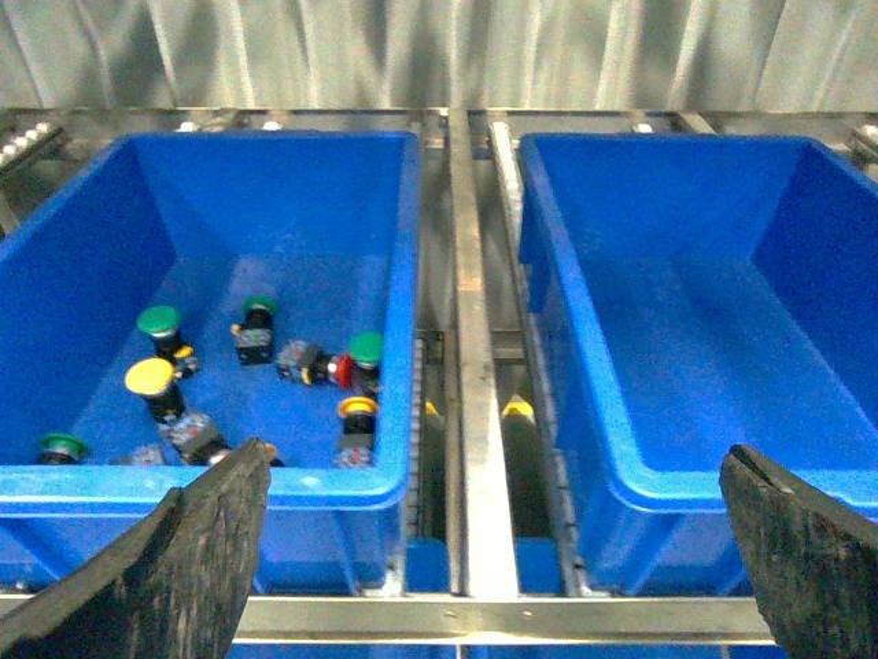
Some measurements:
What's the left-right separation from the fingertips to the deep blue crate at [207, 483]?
The TCP must translate sideways to align with the deep blue crate at [207, 483], by 4.4 cm to the left.
